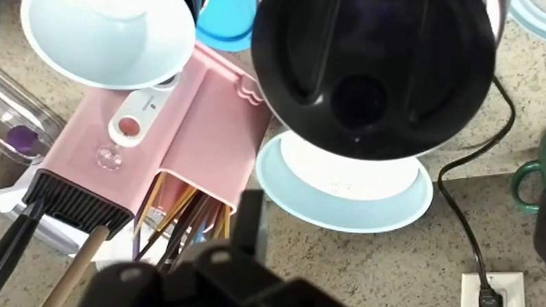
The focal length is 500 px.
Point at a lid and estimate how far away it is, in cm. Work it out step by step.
Pixel: (375, 51)
Endpoints: (254, 32), (494, 53)
Apparent size = sqrt((494 - 254)^2 + (53 - 32)^2) = 241 px
Actual size ≈ 11.3 cm
Distance = focal length * actual size / apparent size = 500 * 11.3 / 241 = 23.4 cm
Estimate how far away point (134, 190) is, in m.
0.49
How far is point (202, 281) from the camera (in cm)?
10.9
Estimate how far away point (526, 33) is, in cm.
50.6
